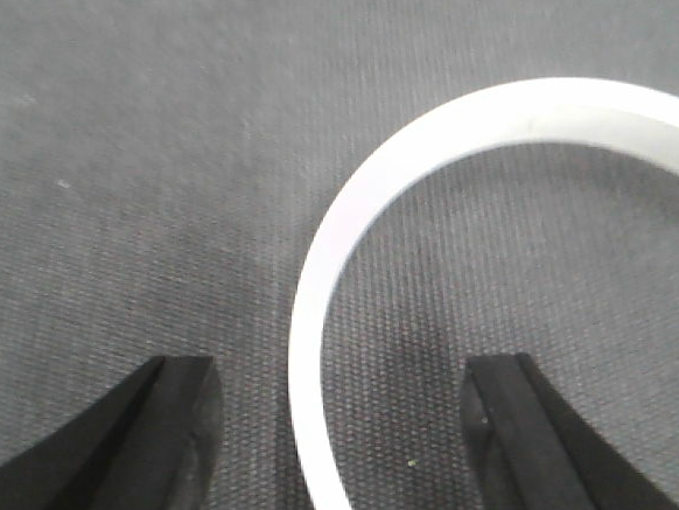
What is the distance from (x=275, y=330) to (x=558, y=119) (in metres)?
0.100

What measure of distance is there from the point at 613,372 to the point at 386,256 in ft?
0.233

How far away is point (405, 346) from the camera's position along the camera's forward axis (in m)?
0.165

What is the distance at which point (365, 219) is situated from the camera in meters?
0.150

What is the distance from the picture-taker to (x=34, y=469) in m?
0.076

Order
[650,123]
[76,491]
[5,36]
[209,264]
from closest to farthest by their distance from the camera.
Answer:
[76,491], [650,123], [209,264], [5,36]

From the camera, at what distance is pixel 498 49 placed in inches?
8.02

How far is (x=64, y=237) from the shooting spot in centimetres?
17.2

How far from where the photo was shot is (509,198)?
0.598ft

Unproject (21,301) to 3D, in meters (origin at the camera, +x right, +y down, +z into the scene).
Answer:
(-0.090, 0.013, 0.165)

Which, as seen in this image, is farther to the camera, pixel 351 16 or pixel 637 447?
pixel 351 16

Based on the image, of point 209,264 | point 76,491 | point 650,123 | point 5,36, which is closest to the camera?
point 76,491

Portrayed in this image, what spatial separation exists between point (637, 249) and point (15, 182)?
192 millimetres

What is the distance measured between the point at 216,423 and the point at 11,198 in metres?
0.118

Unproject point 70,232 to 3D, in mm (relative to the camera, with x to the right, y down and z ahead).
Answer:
(-80, -7, 173)

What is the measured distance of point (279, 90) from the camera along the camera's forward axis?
0.193 metres

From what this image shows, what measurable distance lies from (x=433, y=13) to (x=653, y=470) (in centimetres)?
16.1

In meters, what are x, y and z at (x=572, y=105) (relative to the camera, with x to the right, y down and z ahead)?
(0.063, -0.040, 0.155)

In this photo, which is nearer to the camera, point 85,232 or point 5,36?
point 85,232

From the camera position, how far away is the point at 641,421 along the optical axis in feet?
0.528

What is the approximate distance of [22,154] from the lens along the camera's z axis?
18.1 centimetres

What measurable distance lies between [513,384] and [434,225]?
0.087 m

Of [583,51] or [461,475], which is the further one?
[583,51]
